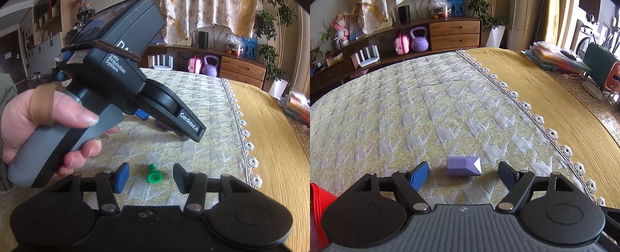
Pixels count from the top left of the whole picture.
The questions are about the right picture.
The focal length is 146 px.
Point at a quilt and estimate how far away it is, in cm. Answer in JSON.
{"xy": [426, 108], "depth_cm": 23.0}
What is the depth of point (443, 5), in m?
1.016
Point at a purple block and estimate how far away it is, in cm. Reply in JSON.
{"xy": [463, 166], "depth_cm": 14.8}
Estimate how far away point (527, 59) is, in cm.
37.5
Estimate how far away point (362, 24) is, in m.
0.919
